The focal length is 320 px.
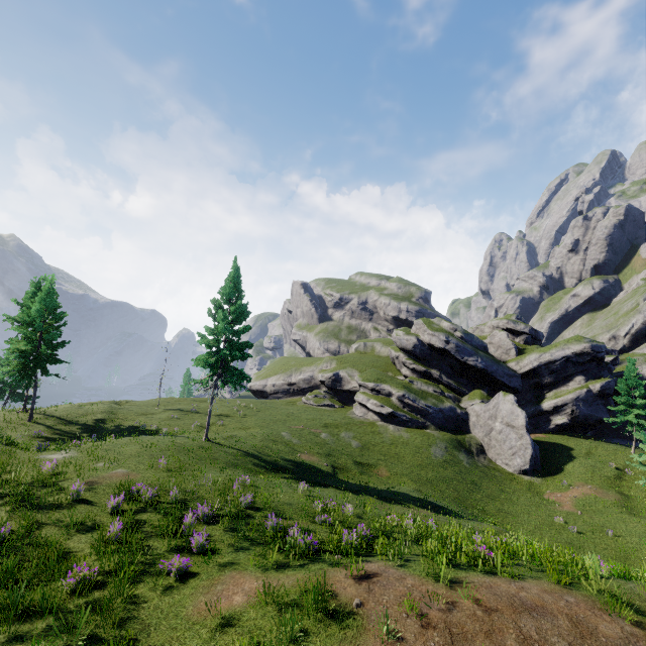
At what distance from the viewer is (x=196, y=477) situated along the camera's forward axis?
58.7 feet

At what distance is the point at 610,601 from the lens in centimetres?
821

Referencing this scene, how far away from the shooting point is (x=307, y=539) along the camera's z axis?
11.4 meters

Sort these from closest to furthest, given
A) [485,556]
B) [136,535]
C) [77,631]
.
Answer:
[77,631] → [485,556] → [136,535]

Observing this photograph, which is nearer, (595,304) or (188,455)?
(188,455)

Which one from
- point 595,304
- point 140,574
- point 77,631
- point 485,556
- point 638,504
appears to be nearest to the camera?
point 77,631

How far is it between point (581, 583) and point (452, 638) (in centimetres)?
547

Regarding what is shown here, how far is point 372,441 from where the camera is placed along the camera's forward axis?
3688 cm

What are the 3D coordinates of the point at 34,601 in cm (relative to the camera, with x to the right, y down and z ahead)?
(-702, 677, 786)

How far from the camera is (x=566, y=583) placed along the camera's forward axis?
9594 mm

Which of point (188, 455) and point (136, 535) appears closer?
point (136, 535)

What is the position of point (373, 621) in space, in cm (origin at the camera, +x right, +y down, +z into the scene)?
(121, 708, 767)

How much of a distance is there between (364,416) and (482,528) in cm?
2565

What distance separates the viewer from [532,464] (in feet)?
117

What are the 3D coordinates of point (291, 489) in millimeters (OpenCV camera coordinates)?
(-1940, 10129, 19703)

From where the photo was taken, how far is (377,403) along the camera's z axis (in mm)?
42656

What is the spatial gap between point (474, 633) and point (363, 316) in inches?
2785

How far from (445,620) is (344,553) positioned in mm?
3873

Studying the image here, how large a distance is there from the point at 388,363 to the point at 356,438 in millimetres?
21654

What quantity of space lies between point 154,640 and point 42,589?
391 cm

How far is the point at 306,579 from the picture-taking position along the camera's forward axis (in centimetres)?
877

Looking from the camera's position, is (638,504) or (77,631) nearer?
(77,631)

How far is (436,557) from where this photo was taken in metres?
10.5
